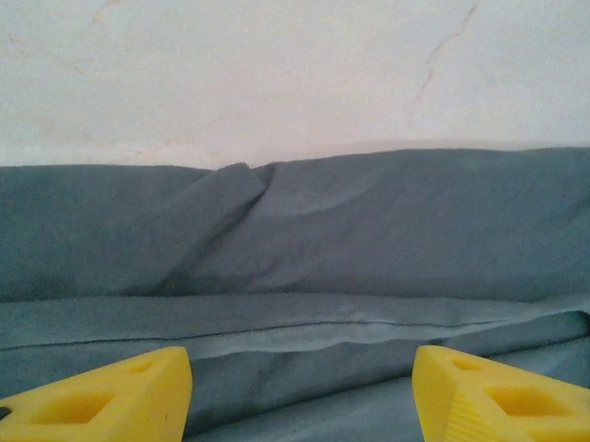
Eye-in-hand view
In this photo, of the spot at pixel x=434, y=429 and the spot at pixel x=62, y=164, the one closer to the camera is the spot at pixel x=434, y=429.
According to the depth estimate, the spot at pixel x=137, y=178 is 17.7 centimeters from the camera.
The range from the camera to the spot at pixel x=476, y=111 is 25.0 centimeters.
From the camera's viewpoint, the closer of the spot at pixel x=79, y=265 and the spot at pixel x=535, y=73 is the spot at pixel x=79, y=265.
